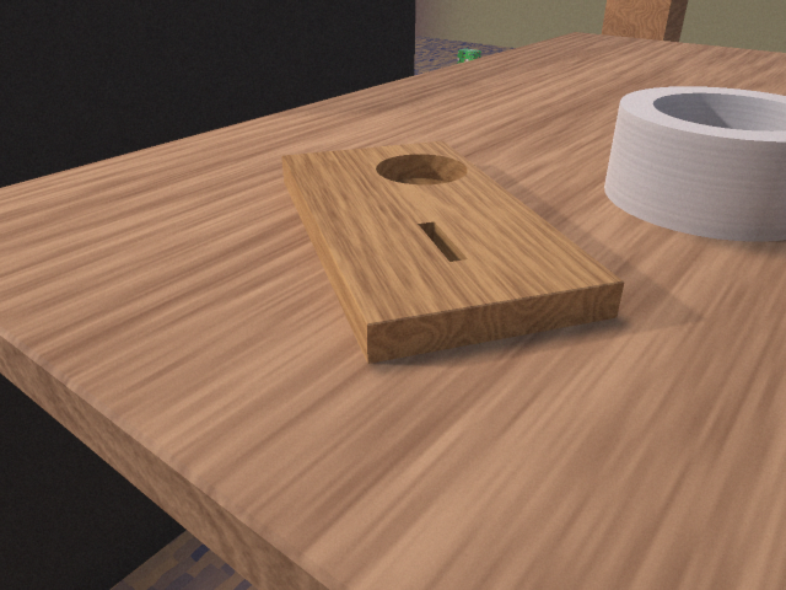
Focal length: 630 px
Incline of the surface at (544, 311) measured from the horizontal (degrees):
90
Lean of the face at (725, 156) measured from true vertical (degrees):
0
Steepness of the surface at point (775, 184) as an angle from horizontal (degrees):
90
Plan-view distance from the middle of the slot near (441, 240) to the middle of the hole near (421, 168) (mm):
89
